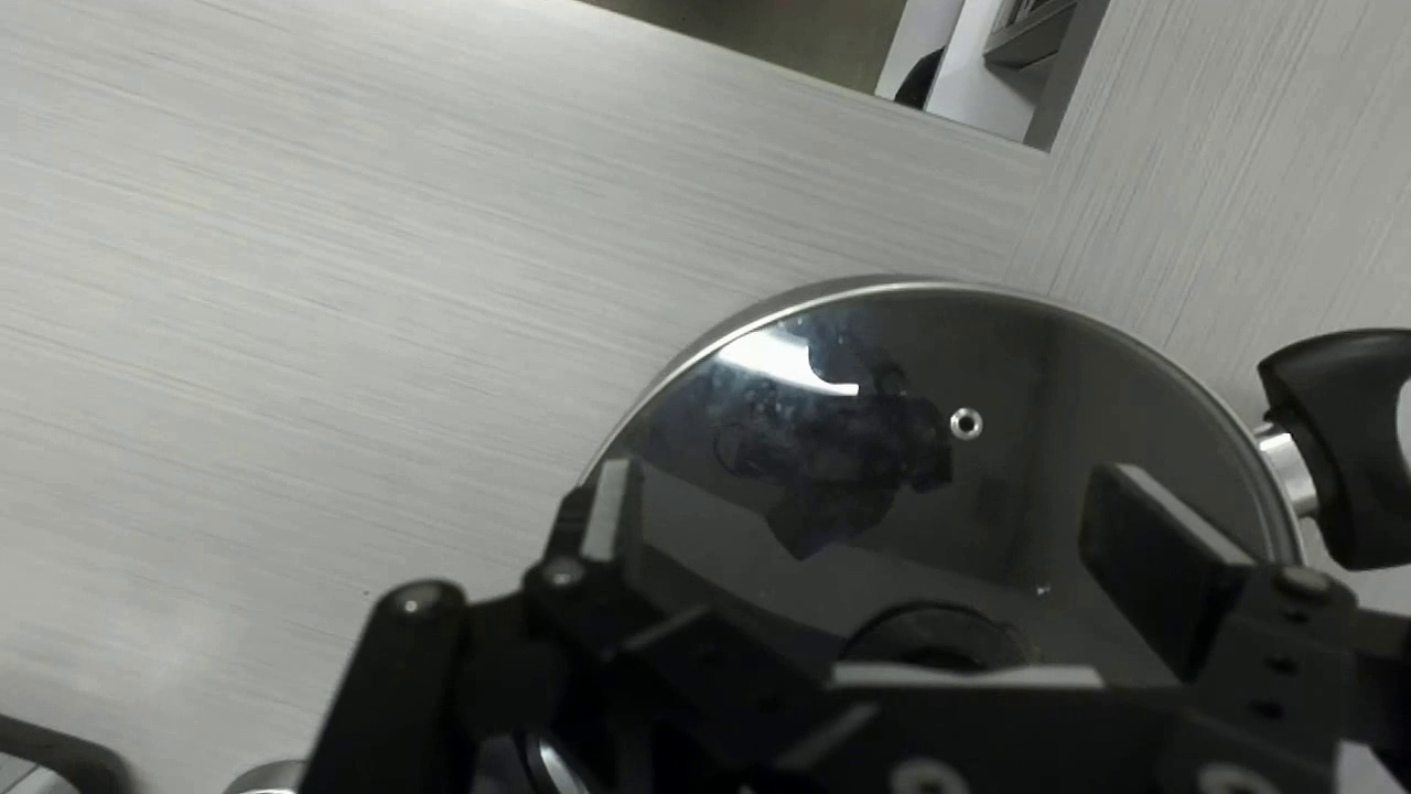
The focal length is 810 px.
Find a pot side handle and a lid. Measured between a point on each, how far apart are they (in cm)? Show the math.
Pot side handle: at (1339, 441), depth ≈ 24.6 cm
Lid: at (882, 441), depth ≈ 24.2 cm
Difference in the image plane ≈ 13.9 cm
Depth difference = 24.6 − 24.2 = 0.4 cm
Total distance = √(difference in the image plane² + depth difference²) = √(13.9² + 0.4²) = 13.9 cm
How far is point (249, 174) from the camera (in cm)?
34.8
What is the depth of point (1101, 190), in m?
0.34
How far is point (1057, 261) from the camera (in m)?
0.34
